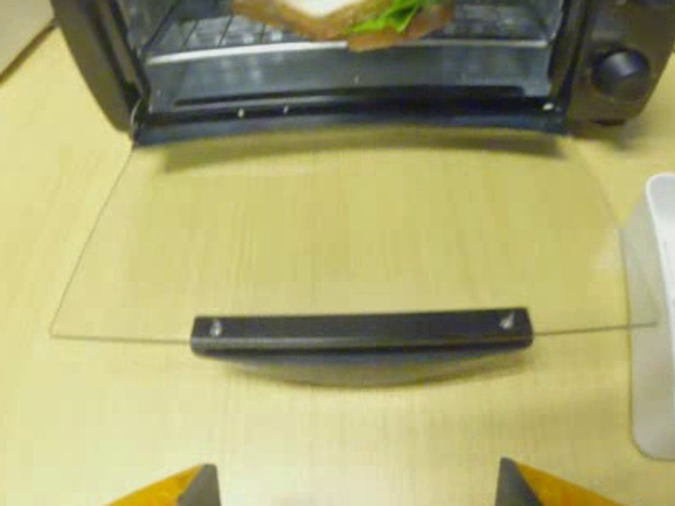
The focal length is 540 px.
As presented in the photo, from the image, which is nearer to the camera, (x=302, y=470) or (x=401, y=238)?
(x=302, y=470)

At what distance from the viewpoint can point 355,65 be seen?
0.294 m

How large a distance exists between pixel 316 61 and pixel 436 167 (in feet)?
0.324

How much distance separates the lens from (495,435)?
197 mm

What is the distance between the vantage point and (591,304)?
0.234 meters

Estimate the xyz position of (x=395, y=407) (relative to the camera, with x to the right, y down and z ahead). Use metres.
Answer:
(0.023, 0.072, 0.211)

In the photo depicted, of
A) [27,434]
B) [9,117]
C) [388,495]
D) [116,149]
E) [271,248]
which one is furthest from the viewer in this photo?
[9,117]

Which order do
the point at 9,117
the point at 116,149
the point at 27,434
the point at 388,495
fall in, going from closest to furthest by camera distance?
the point at 388,495, the point at 27,434, the point at 116,149, the point at 9,117

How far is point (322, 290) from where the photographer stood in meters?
0.252

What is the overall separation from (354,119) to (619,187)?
0.538ft

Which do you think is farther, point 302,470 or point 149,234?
point 149,234

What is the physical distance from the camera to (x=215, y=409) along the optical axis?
216mm

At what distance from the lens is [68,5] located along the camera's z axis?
0.228 m

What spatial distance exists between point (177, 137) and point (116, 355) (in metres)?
0.155

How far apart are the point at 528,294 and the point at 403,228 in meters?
0.075

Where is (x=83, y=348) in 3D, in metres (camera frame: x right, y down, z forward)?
(-0.125, 0.053, 0.241)

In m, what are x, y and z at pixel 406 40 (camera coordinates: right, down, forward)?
(0.035, -0.128, 0.261)

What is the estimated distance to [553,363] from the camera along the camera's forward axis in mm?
216

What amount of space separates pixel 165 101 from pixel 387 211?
156 millimetres

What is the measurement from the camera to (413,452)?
19.7 centimetres

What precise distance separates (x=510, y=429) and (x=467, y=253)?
10.3 cm

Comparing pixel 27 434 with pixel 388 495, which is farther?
pixel 27 434

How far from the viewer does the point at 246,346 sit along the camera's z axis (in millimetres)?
202
